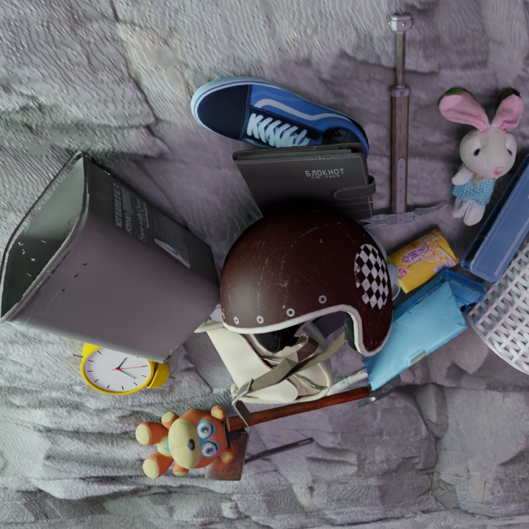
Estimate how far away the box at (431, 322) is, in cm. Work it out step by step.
Edges: (366, 372), (482, 284)
Real size ≈ 23.6 cm
Size in the image = √((482 − 366)² + (372 − 284)²) = 146 px
Focal length ≈ 670 px
Depth = focal length × real size / size in the image = 670 × 23.6 / 146 = 108.3 cm
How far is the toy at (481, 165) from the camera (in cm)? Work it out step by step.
Edges: (469, 92), (467, 226)
Real size ≈ 19.4 cm
Size in the image = √((469 − 467)² + (226 − 92)²) = 134 px
Depth = focal length × real size / size in the image = 670 × 19.4 / 134 = 97.0 cm
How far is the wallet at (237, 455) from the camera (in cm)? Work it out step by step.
Edges: (234, 431), (222, 480)
Real size ≈ 9.3 cm
Size in the image = √((234 − 222)² + (480 − 431)²) = 50 px
Depth = focal length × real size / size in the image = 670 × 9.3 / 50 = 124.6 cm
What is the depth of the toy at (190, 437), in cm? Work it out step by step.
Edges: (135, 437), (224, 418)
Real size ≈ 15.8 cm
Size in the image = √((224 − 135)² + (437 − 418)²) = 91 px
Depth = focal length × real size / size in the image = 670 × 15.8 / 91 = 116.3 cm
